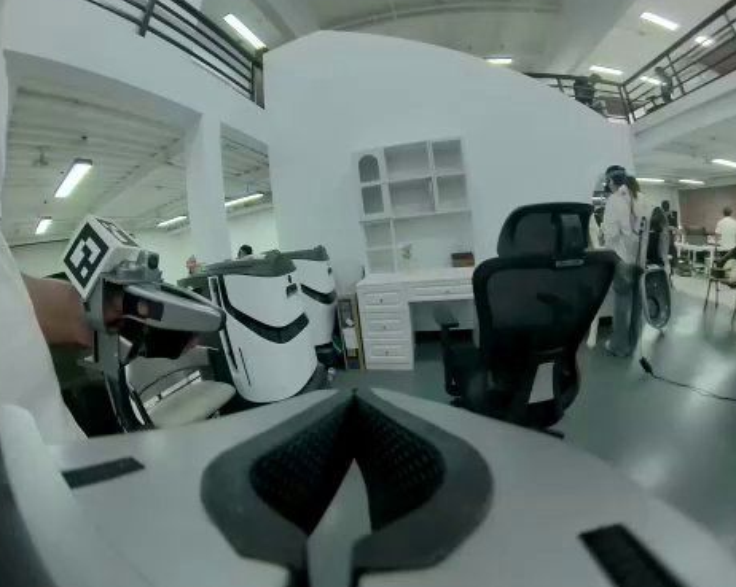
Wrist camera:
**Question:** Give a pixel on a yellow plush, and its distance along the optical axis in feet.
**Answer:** Yellow plush not found

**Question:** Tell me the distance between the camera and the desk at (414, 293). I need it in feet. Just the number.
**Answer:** 5.9

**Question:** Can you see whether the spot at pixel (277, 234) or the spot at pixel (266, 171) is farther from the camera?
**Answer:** spot at pixel (266, 171)

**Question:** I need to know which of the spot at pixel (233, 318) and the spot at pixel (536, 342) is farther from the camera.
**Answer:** spot at pixel (233, 318)

